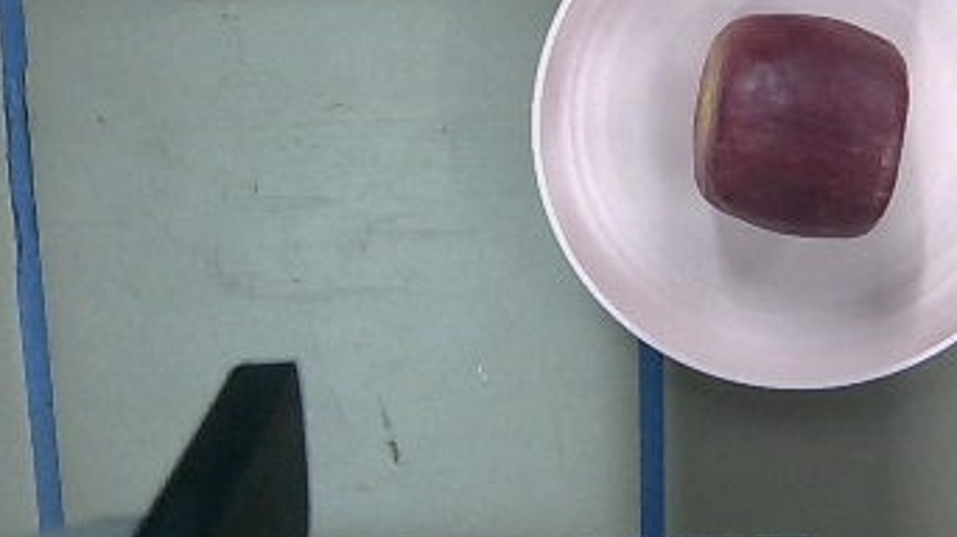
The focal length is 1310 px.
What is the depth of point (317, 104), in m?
0.494
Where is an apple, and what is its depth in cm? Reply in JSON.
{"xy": [804, 96], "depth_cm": 41.5}
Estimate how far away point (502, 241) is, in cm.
50.3
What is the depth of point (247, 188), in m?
0.499
